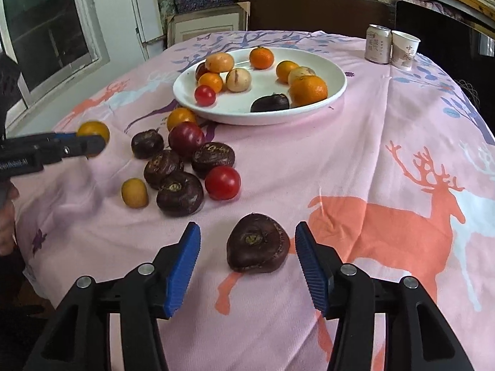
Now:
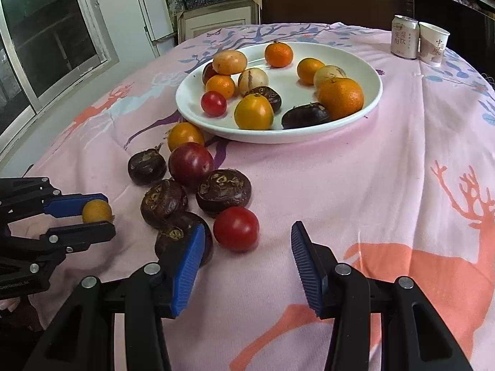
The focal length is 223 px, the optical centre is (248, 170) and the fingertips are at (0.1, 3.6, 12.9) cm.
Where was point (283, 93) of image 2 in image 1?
[264, 89]
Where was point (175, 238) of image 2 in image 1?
[174, 190]
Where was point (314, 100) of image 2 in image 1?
[287, 93]
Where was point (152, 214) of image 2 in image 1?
[155, 174]
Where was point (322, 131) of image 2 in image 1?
[289, 115]
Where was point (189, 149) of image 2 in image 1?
[186, 126]
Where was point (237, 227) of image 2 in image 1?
[224, 179]
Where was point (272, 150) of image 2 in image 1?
[252, 131]
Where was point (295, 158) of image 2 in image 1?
[270, 137]
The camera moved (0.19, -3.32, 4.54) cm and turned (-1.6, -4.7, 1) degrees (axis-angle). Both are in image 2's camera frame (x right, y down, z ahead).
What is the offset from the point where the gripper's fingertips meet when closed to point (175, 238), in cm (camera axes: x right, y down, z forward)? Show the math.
In image 1: (174, 190)
Lens distortion: small
Corrected for the turn = (174, 190) rotated by (1.6, 4.7, -1) degrees = (194, 184)
Shift in y = 184 − 238 = -54 px
Pixels from centre = 184 − 170 = 14 px
Depth = (focal length × move down − pixels from centre × move ahead) ÷ shift = (223 × (-3.32) − 14 × 4.54) ÷ (-54) = (-740.36 − 63.56) ÷ (-54) = -803.92 ÷ (-54) = 14.9 cm
Right of the camera ≈ -5.3 cm
Down from the camera ≈ 4.9 cm
Offset = (right, down, depth) − fingertips = (-5.3, 4.9, 14.9) − (0.1, 3.6, 12.9) = (-5.4, 1.3, 2.0) cm
Is that point where the fingertips would close? no
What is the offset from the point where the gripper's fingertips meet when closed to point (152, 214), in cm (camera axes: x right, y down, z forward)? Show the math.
In image 1: (155, 174)
Lens distortion: small
Corrected for the turn = (155, 174) rotated by (1.6, 4.7, -1) degrees = (176, 169)
Shift in y = 169 − 214 = -45 px
Pixels from centre = 169 − 170 = -1 px
Depth = (focal length × move down − pixels from centre × move ahead) ÷ shift = (223 × (-3.32) − (-1) × 4.54) ÷ (-45) = (-740.36 − (-4.54)) ÷ (-45) = -735.82 ÷ (-45) = 16.4 cm
Right of the camera ≈ -7.7 cm
Down from the camera ≈ 3.5 cm
Offset = (right, down, depth) − fingertips = (-7.7, 3.5, 16.4) − (0.1, 3.6, 12.9) = (-7.8, -0.1, 3.5) cm
Is that point where the fingertips would close? no
